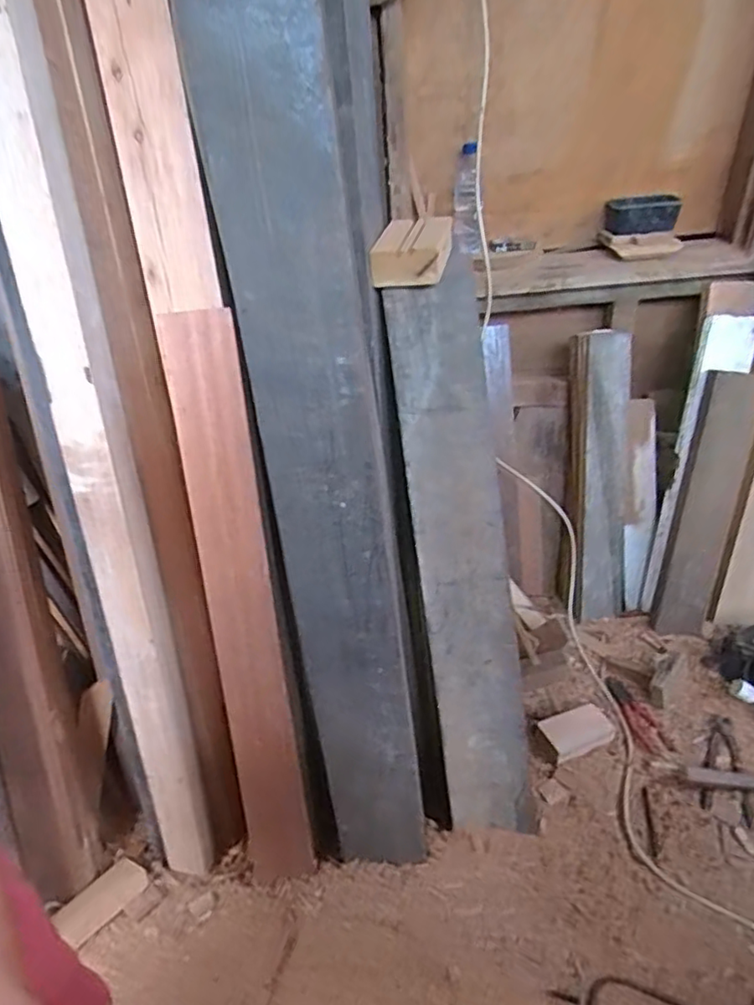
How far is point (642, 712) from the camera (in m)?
1.242
